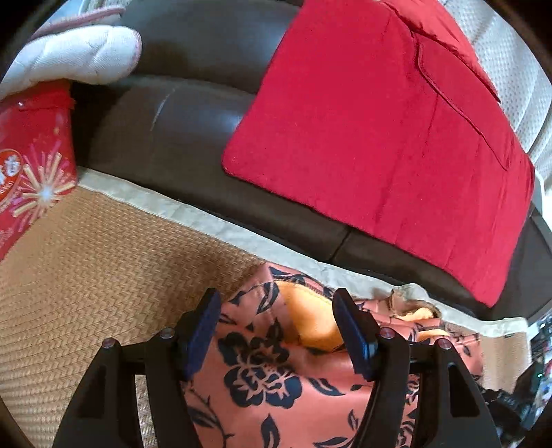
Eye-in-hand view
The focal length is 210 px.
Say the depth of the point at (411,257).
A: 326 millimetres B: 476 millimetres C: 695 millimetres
A
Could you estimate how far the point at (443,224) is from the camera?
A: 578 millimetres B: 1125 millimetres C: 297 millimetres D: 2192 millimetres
C
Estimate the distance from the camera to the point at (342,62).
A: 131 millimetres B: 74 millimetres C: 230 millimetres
C
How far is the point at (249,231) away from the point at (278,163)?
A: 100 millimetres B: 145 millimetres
A
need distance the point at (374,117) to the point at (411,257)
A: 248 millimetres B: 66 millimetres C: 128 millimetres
A
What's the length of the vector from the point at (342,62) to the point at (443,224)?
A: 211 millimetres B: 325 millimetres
B
